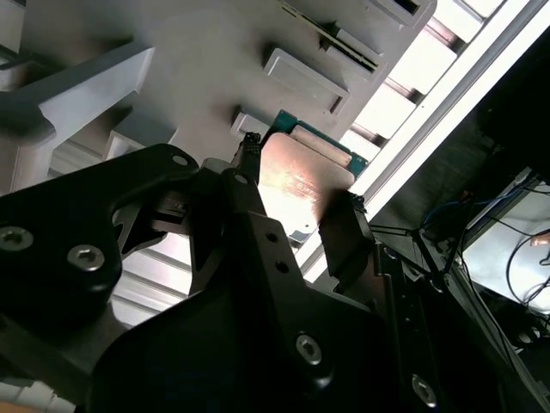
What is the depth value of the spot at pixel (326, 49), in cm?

20.2cm.

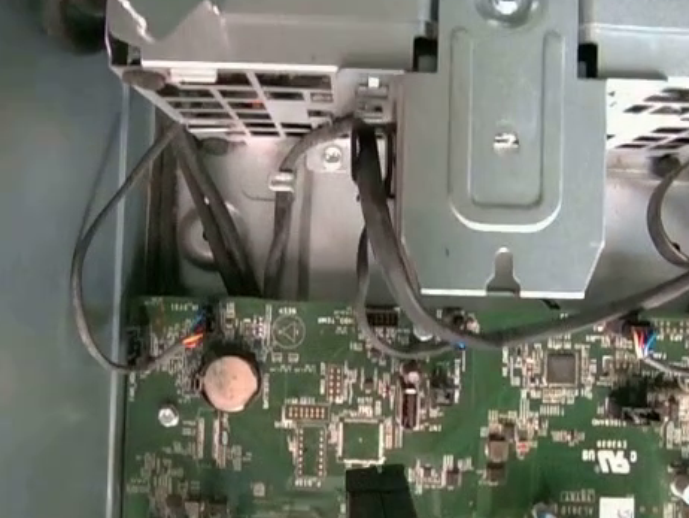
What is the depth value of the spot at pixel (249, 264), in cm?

23.7cm.

